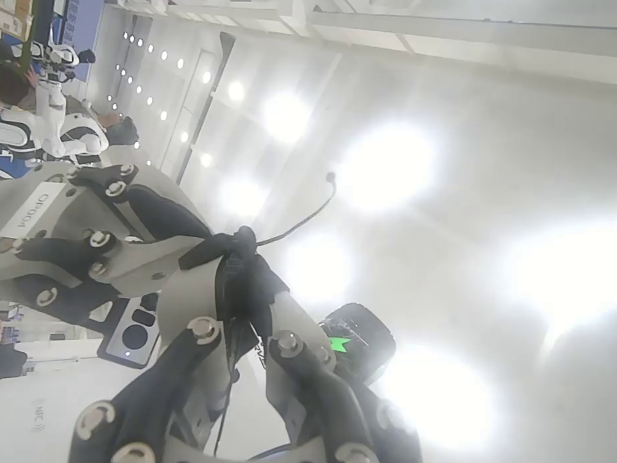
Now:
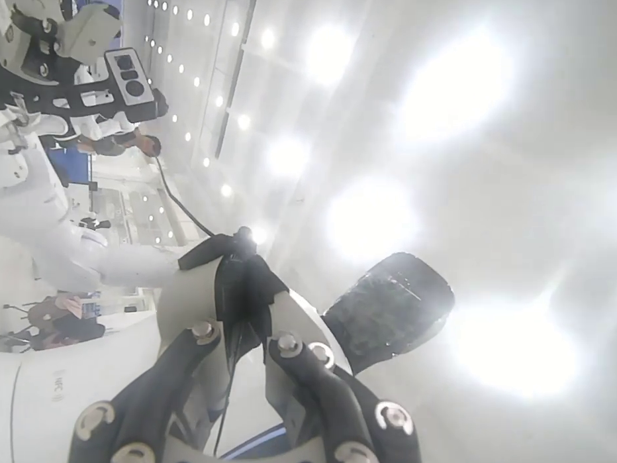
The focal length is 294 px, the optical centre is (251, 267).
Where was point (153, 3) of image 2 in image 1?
[129, 38]
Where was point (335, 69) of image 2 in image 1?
[294, 129]
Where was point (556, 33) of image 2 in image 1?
[464, 134]
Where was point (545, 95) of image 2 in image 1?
[456, 180]
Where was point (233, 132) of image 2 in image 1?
[195, 168]
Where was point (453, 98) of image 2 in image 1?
[389, 170]
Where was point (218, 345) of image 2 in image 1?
on the gripper
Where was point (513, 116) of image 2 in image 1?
[433, 192]
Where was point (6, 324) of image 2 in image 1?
out of view
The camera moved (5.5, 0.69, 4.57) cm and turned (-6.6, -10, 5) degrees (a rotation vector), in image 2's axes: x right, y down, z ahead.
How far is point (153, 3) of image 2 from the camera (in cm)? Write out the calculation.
Match in image 1: (129, 38)
Lens distortion: small
Without the rotation = (129, 38) rotated by (6.6, 10, -5) degrees = (156, 6)
Shift in x = 156 − 153 = 3 px, too small to triangulate
Depth ≈ 630.1 cm
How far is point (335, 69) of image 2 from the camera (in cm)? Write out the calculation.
Match in image 1: (294, 129)
Lens distortion: small
Without the rotation = (294, 129) rotated by (6.6, 10, -5) degrees = (338, 72)
Shift in x = 338 − 335 = 3 px, too small to triangulate
Depth ≈ 397.0 cm
